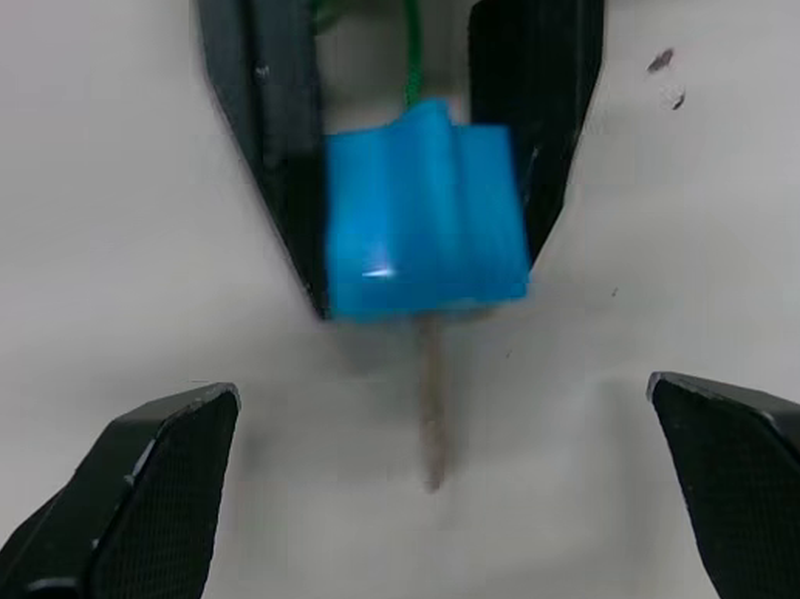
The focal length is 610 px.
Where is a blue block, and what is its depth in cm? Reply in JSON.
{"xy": [426, 222], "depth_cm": 8.7}
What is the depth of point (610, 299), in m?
0.12
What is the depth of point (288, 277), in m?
0.11
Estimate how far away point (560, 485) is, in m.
0.11
